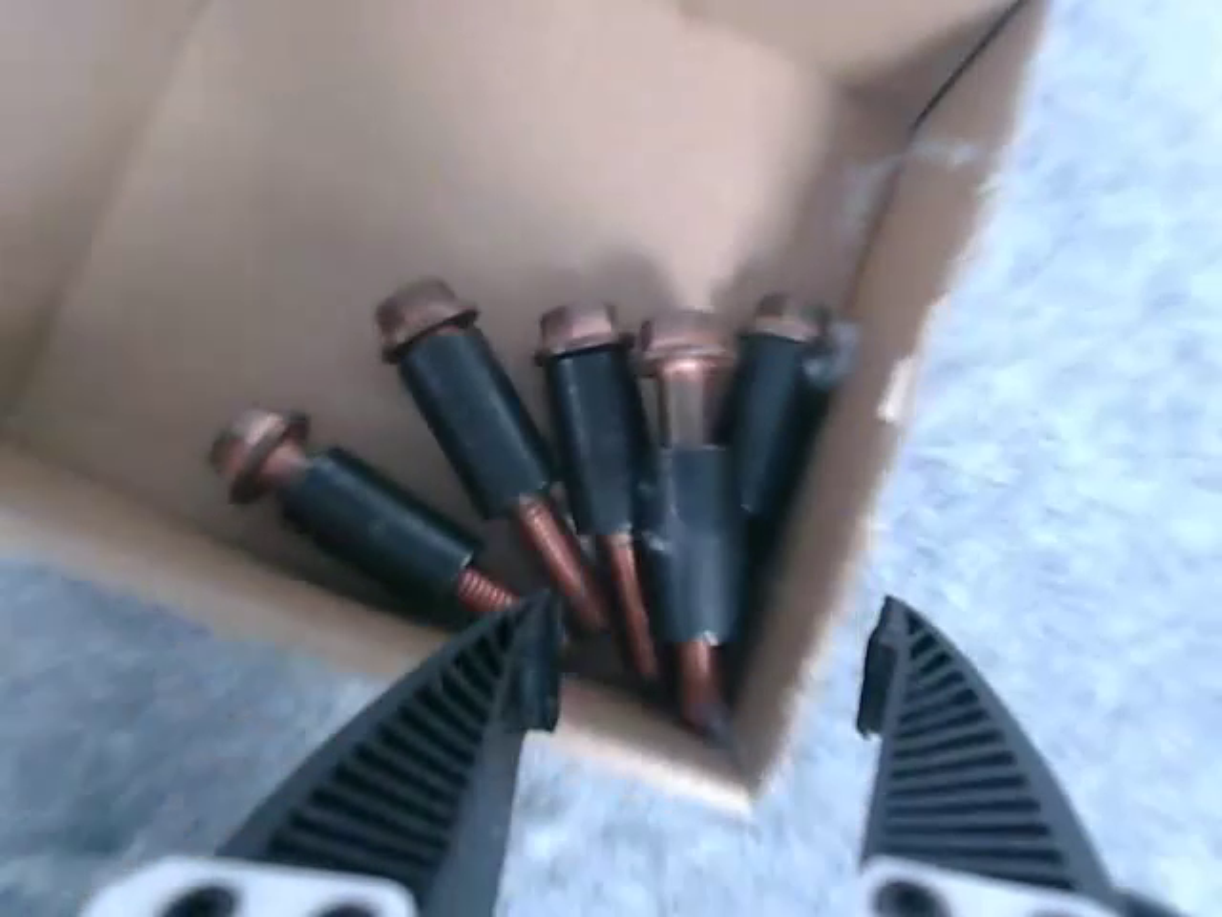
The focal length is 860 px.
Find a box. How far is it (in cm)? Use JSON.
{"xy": [231, 172], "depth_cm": 17.6}
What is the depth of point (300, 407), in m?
0.17
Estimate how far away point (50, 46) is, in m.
0.14
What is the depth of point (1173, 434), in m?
0.20
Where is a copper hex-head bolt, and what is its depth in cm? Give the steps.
Position in the image: (461, 386)
Edge pixels: (405, 285), (584, 627)
Apparent size = sqrt((584 - 405)^2 + (627 - 285)^2) = 386 px
Physical size: about 7.5 cm
Distance = focal length * physical size / apparent size = 860 * 7.5 / 386 = 16.7 cm
